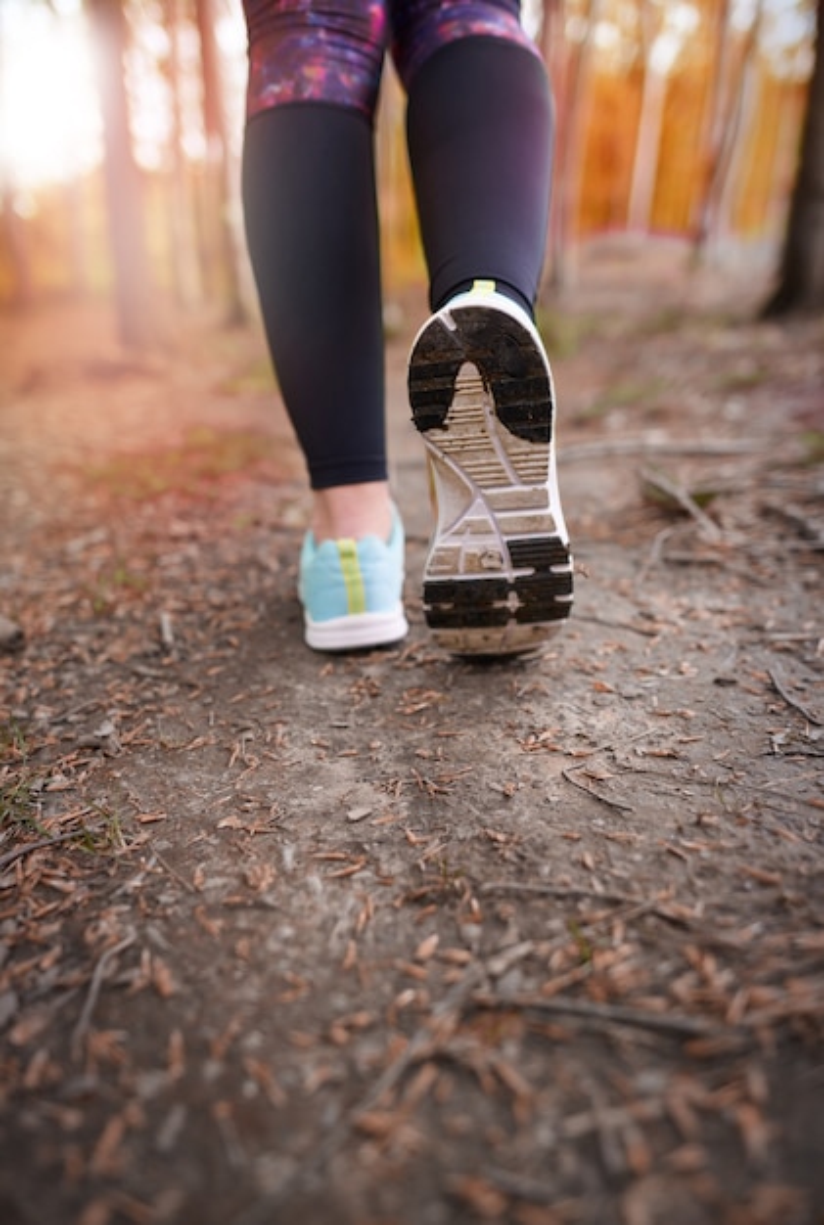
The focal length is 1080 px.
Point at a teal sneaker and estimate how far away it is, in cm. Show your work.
Position in the image: (488, 478)
Endpoints: (476, 282), (503, 654)
Span in the image = √((503 - 476)² + (654 - 282)²) = 373 px
Real span ≈ 23.4 cm
Distance from the camera = focal length · real span / span in the image = 1080 · 23.4 / 373 = 67.8 cm
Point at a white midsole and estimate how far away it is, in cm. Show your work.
Position in the image: (357, 631)
Endpoints: (306, 636), (408, 623)
Span in the image = √((408 - 306)² + (636 - 623)²) = 103 px
Real span ≈ 7.6 cm
Distance from the camera = focal length · real span / span in the image = 1080 · 7.6 / 103 = 79.7 cm
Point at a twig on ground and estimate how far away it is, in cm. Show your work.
Position in the image: (599, 1014)
Endpoints: (472, 997), (719, 1030)
Span in the image = √((719 - 472)² + (1030 - 997)²) = 249 px
Real span ≈ 11.2 cm
Distance from the camera = focal length · real span / span in the image = 1080 · 11.2 / 249 = 48.6 cm
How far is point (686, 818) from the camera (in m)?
0.598
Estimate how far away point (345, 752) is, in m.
0.689
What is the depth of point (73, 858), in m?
0.607
